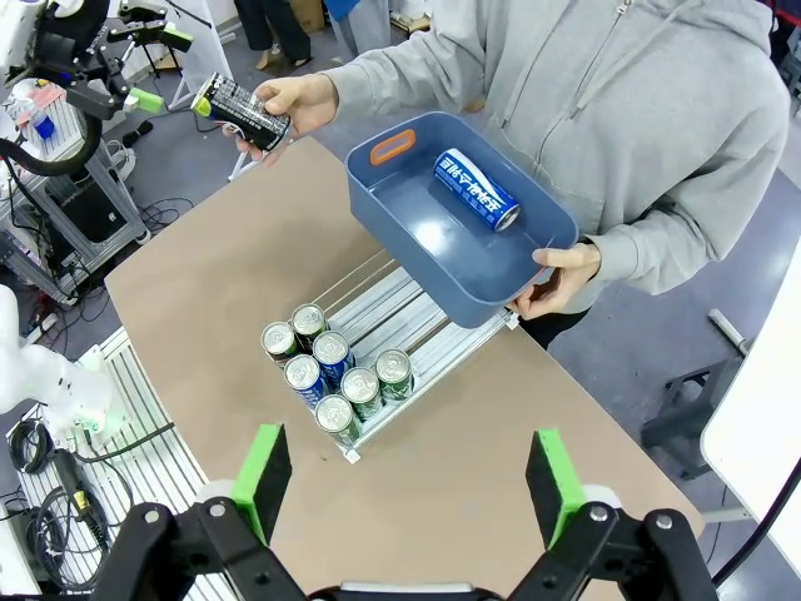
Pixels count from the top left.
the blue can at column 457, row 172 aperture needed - 48mm
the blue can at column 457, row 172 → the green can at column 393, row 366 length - 286mm
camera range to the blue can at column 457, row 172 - 609mm
